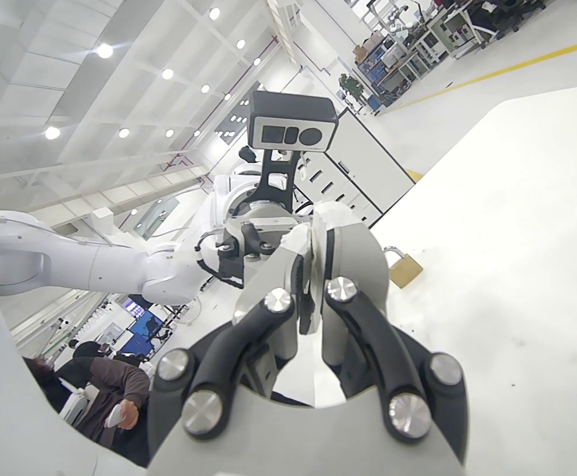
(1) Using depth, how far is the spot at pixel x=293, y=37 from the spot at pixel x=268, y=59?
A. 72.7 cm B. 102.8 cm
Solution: A.
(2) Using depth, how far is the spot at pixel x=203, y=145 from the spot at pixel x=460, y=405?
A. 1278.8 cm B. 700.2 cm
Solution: B.
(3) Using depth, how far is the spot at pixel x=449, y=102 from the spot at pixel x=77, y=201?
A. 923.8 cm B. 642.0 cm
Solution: B.
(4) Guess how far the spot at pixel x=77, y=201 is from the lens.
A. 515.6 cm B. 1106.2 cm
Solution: A.
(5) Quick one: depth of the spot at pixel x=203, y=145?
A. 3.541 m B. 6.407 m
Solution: B.
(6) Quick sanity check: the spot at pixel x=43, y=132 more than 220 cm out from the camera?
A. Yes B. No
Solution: A.
